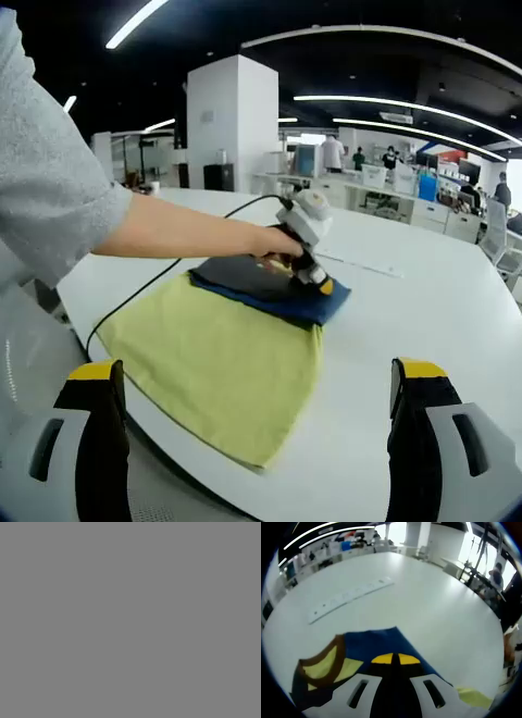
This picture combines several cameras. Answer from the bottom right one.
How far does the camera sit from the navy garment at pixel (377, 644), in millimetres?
Close to 140mm.
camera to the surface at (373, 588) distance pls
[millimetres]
The camera is 250mm from the surface at (373, 588).
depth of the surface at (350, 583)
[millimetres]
It's about 268mm away.
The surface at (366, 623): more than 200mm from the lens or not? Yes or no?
no
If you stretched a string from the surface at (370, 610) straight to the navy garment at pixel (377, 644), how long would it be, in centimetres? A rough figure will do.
That's roughly 8cm.
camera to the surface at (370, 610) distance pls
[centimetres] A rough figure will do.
Its depth is about 19cm.
